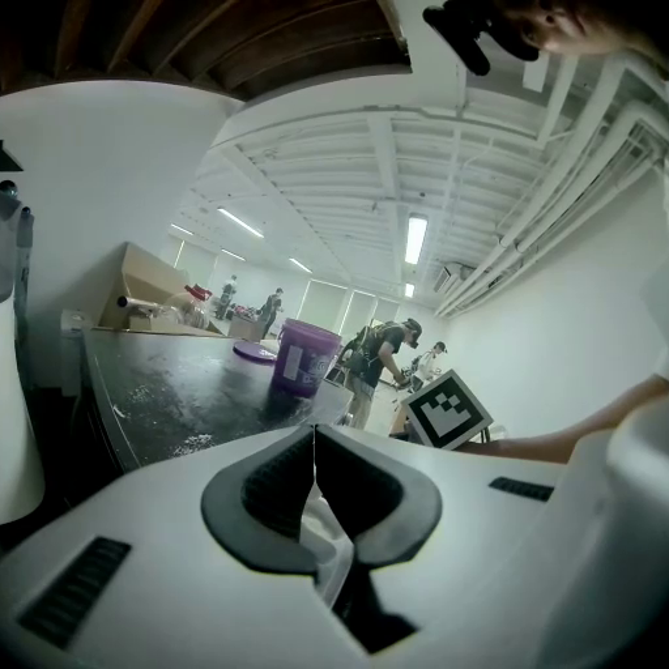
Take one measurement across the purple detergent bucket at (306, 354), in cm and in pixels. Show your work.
True size ≈ 13.2 cm
Edge pixels: (278, 351), (328, 368)
Apparent size = √((328 - 278)² + (368 - 351)²) = 53 px
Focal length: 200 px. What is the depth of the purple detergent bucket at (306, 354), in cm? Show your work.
Depth = focal length · true size / apparent size = 200 · 13.2 / 53 = 49.8 cm
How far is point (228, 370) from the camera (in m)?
0.461
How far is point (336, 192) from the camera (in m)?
2.216
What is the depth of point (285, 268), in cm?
435.3
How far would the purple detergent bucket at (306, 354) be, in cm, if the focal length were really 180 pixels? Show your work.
Depth = focal length · true size / apparent size = 180 · 13.2 / 53 = 44.8 cm
